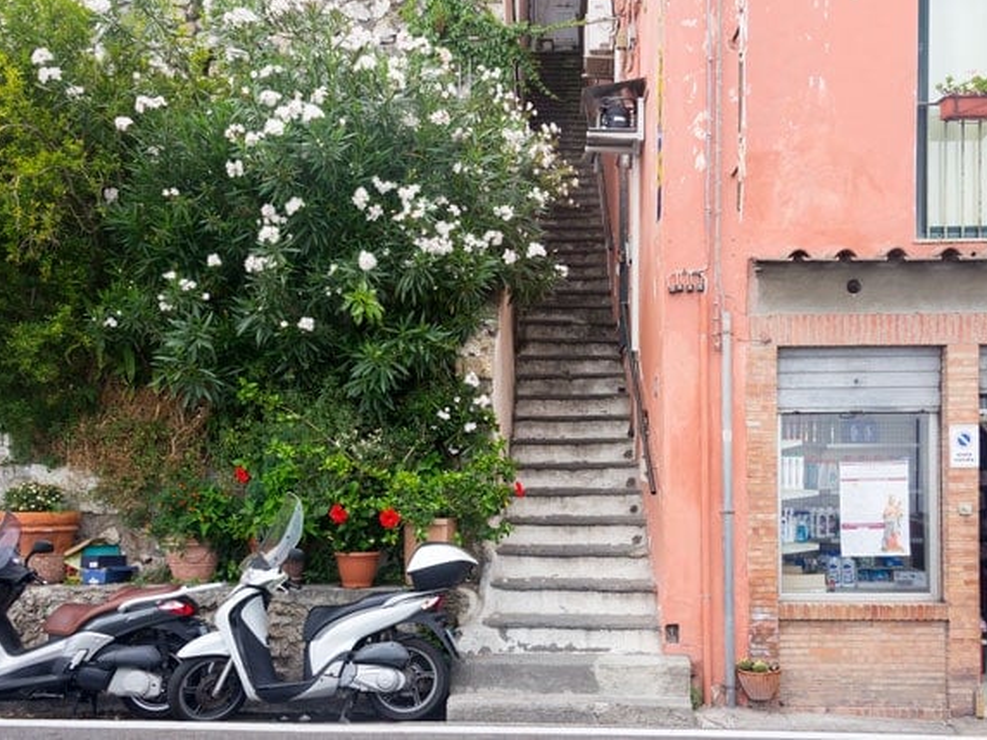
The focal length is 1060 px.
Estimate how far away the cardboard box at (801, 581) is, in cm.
810.9
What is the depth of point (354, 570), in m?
8.258
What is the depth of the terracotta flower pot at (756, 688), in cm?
760.2
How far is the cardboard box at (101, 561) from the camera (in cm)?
872.7
